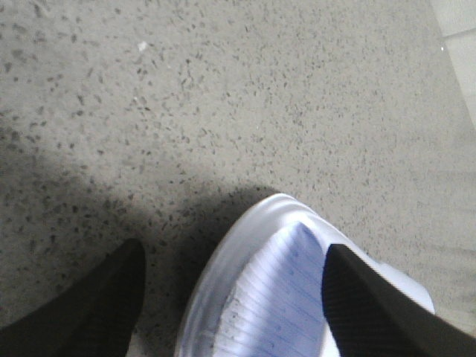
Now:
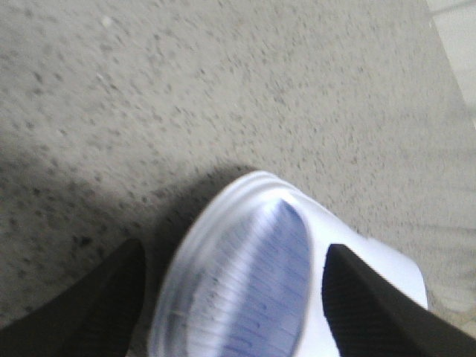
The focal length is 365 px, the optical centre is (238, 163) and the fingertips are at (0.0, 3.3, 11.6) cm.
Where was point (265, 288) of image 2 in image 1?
[280, 309]
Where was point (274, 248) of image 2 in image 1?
[291, 270]
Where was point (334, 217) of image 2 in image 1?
[346, 239]
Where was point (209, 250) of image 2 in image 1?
[233, 271]
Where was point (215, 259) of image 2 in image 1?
[238, 280]
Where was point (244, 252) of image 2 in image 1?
[263, 274]
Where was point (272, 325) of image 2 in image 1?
[285, 345]
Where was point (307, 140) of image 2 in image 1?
[322, 162]
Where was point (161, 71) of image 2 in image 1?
[190, 93]
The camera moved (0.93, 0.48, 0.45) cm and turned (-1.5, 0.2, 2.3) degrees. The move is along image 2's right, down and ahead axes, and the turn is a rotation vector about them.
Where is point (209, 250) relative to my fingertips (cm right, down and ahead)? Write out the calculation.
In image 1: (233, 271)
Lens distortion: small
Without the rotation = (233, 271) rotated by (1.5, -0.2, -2.3) degrees = (236, 261)
Shift in x = 236 - 209 = 27 px
Pixels from centre = 236 - 238 = -2 px
Depth = (focal length · move right - pixels from centre · move ahead) / shift = (365 · 0.93 - (-2) · 0.45) / 27 = (339.45 - (-0.9)) / 27 = 340.35 / 27 = 12.6 cm
Right of the camera = (x - centre x) · depth / focal length = (209 - 238) · 12.6 / 365 = -1.0 cm
Down from the camera = (y - centre y) · depth / focal length = (250 - 163) · 12.6 / 365 = 3.0 cm
Offset = (right, down, depth) - fingertips = (-1.0, 3.0, 12.6) - (0.0, 3.3, 11.6) = (-1.0, -0.3, 1.0) cm
If I closed now, would that point be between the fingertips? maybe
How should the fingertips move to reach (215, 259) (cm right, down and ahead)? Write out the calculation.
In image 1: (238, 280)
Lens distortion: small
Without the rotation = (238, 280) rotated by (1.5, -0.2, -2.3) degrees = (241, 269)
Shift in x = 241 - 215 = 26 px
Pixels from centre = 241 - 238 = 3 px
Depth = (focal length · move right - pixels from centre · move ahead) / shift = (365 · 0.93 - 3 · 0.45) / 26 = (339.45 - 1.35) / 26 = 338.1 / 26 = 13.0 cm
Right of the camera = (x - centre x) · depth / focal length = (215 - 238) · 13.0 / 365 = -0.8 cm
Down from the camera = (y - centre y) · depth / focal length = (259 - 163) · 13.0 / 365 = 3.4 cm
Offset = (right, down, depth) - fingertips = (-0.8, 3.4, 13.0) - (0.0, 3.3, 11.6) = (-0.8, 0.1, 1.4) cm
If I closed now, would that point be between the fingertips? maybe
